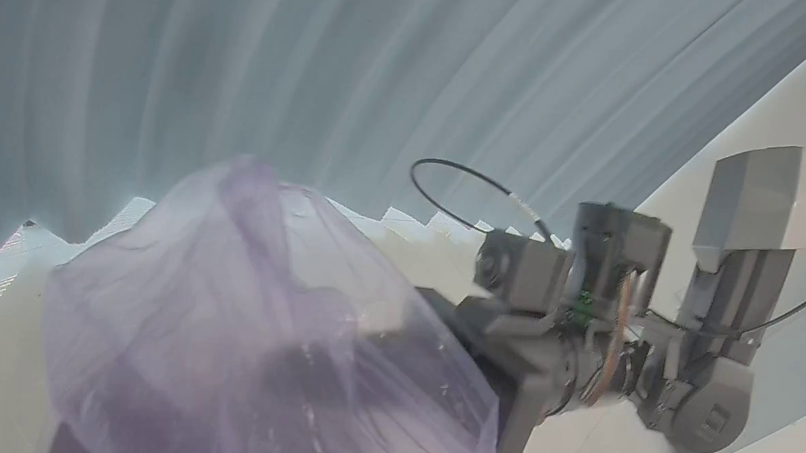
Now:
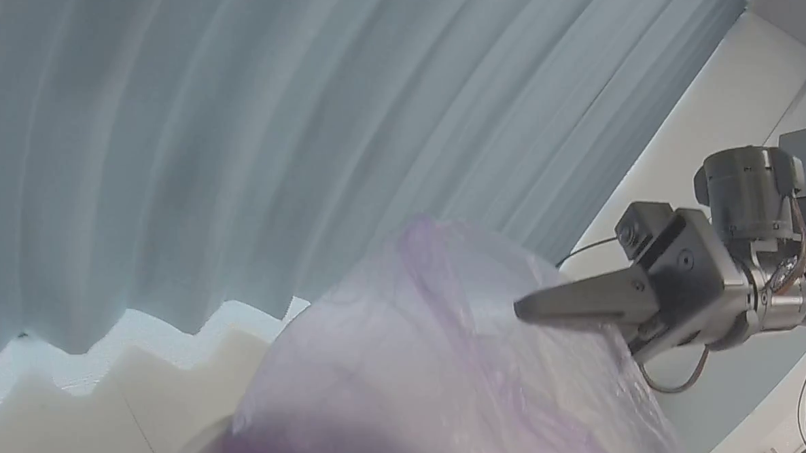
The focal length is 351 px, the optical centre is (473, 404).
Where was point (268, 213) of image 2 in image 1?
[289, 102]
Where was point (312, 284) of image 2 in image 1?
[338, 183]
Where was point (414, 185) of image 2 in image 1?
[466, 86]
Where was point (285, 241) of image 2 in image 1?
[308, 133]
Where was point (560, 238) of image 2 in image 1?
[637, 180]
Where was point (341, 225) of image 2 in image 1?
[374, 122]
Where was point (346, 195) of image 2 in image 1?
[383, 89]
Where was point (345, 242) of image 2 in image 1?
[378, 141]
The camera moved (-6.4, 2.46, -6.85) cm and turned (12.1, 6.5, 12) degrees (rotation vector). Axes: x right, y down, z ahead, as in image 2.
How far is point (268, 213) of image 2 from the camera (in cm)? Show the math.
In image 1: (289, 102)
Lens distortion: too large to triangulate
Estimated depth ≈ 51.7 cm
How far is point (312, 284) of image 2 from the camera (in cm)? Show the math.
In image 1: (338, 183)
Lens distortion: too large to triangulate
Estimated depth ≈ 72.3 cm
